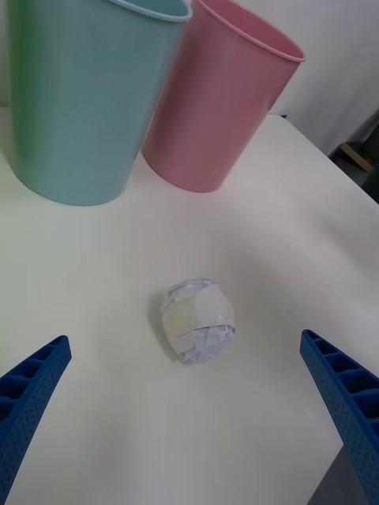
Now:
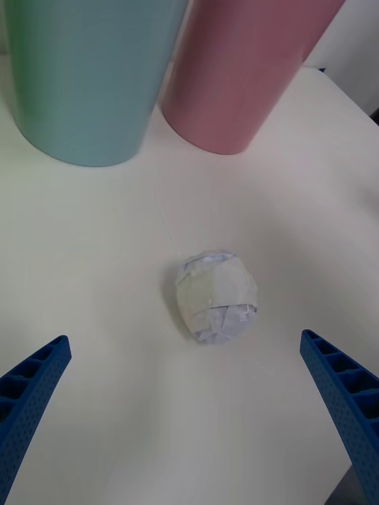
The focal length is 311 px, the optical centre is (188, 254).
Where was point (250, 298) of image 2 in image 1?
[229, 320]
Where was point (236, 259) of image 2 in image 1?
[215, 285]
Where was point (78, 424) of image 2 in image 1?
[75, 442]
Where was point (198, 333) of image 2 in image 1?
[183, 353]
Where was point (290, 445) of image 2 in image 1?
[270, 455]
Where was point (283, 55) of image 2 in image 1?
[248, 112]
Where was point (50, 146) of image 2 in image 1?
[45, 188]
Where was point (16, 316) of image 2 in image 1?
[16, 343]
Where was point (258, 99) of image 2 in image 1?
[229, 146]
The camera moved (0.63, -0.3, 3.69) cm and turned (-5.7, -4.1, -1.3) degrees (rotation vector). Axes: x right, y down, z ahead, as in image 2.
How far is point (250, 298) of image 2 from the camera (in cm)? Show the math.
In image 1: (229, 320)
Lens distortion: small
Corrected for the turn = (229, 320) rotated by (5.7, 4.1, 1.3) degrees = (250, 290)
Shift in y = 290 - 298 = -8 px, too small to triangulate
Depth by eye ≈ 25.4 cm
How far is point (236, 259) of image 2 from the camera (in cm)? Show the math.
In image 1: (215, 285)
Lens distortion: small
Corrected for the turn = (215, 285) rotated by (5.7, 4.1, 1.3) degrees = (237, 255)
Shift in y = 255 - 259 = -4 px, too small to triangulate
Depth by eye ≈ 27.1 cm
